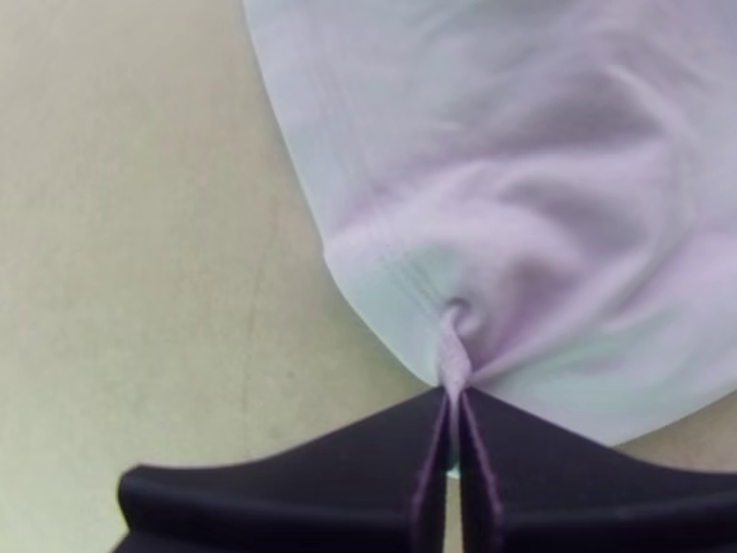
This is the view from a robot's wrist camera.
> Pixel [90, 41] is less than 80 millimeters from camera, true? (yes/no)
no
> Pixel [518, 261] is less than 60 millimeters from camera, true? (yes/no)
no
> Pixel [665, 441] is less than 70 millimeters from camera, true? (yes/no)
no
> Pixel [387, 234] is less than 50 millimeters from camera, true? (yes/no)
no
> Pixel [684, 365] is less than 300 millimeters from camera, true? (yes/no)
yes
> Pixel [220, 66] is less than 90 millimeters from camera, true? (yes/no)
no
